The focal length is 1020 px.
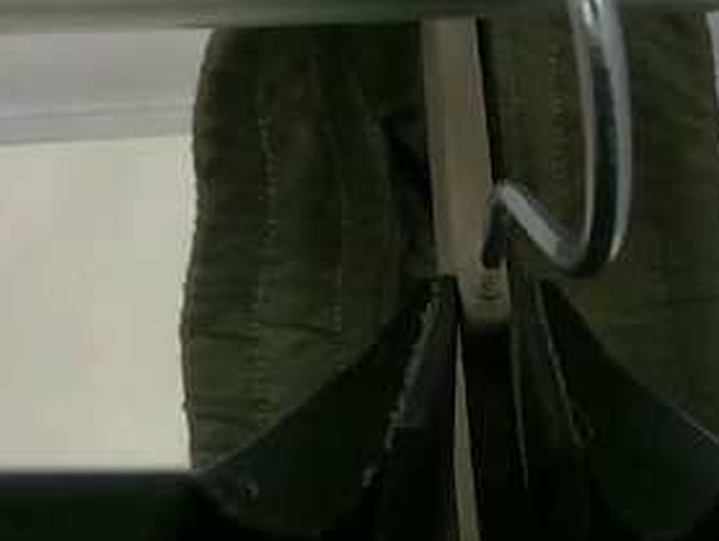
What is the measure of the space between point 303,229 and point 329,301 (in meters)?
0.014

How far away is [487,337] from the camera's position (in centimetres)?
13.4

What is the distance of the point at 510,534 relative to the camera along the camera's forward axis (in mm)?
127

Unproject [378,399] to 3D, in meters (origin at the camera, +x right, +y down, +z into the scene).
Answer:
(0.002, 0.012, 0.098)

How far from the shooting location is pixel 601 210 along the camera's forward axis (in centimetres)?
10.6

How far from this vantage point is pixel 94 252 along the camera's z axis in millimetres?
629

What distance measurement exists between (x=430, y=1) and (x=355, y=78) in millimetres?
71

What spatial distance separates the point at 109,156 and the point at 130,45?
0.079 m

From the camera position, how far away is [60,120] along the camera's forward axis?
2.188 ft

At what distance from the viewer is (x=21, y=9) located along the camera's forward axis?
0.114 meters

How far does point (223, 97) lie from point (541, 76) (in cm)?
6.6

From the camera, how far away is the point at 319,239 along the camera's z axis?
0.188 m

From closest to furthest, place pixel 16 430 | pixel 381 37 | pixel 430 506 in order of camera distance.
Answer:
pixel 430 506, pixel 381 37, pixel 16 430

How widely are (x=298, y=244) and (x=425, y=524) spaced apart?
10.1cm

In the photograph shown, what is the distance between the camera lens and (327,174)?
0.611ft

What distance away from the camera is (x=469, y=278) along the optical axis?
13.9cm

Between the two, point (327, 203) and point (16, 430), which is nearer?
point (327, 203)

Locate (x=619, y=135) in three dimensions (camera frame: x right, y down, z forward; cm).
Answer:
(2.6, -1.3, 9.9)

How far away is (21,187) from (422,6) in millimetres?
582

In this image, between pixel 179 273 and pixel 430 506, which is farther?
pixel 179 273

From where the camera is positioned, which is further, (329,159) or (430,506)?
(329,159)

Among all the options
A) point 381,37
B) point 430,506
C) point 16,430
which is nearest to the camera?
point 430,506

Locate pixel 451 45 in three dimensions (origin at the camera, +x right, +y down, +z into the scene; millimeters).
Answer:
(14, -34, 150)
